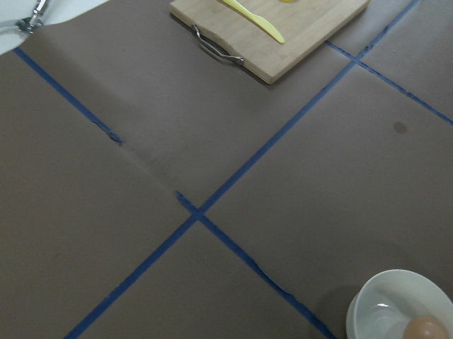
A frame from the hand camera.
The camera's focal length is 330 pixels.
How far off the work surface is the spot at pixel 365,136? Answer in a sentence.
Its height is 0.000 m.
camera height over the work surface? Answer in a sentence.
It's 0.387 m up.
